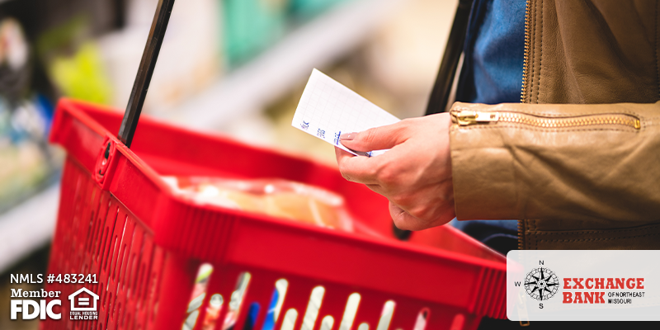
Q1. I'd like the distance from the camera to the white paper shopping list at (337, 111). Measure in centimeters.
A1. Approx. 56.4 cm

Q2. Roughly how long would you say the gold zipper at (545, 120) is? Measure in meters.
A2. Approx. 0.138 m

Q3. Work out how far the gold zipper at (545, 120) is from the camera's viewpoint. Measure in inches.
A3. Approx. 20.9 in

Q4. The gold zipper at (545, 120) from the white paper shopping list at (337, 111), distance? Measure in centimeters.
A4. Approx. 15.6 cm

